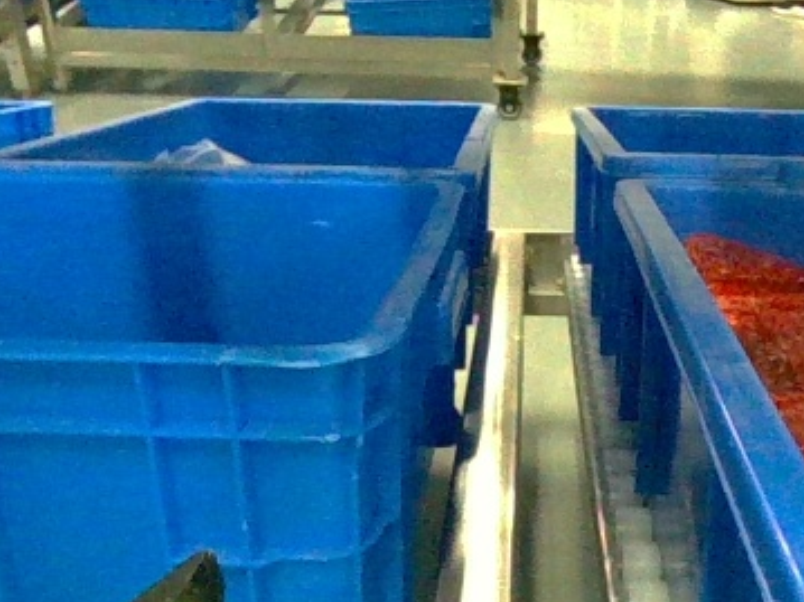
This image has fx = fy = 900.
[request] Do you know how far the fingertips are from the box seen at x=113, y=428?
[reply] That's about 0.239 m.
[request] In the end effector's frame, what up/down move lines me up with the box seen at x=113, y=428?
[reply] You'd move 0.093 m down.
